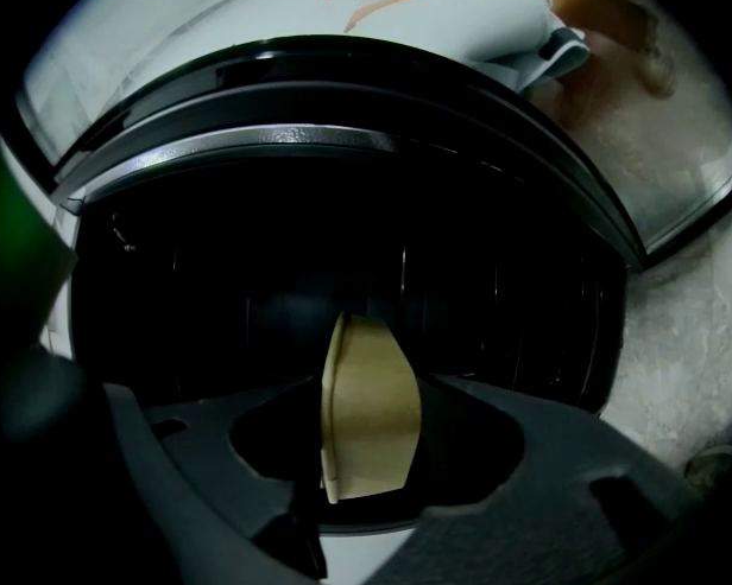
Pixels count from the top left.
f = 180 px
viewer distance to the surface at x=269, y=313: 367 millimeters
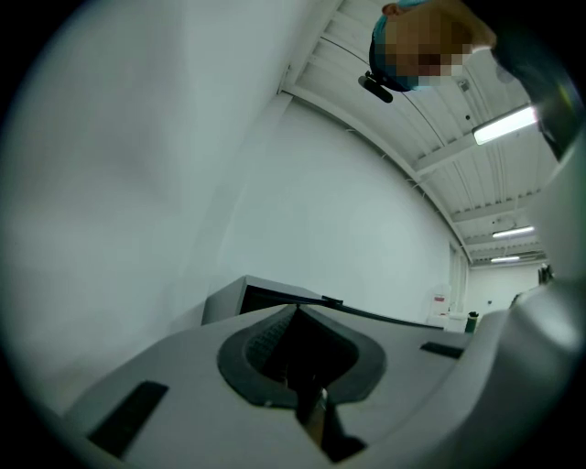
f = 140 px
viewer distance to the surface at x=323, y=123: 1291 millimeters
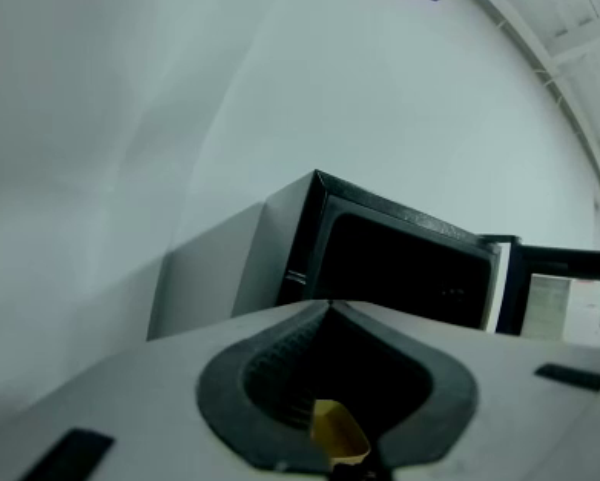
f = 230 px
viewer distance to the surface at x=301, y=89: 536 millimeters
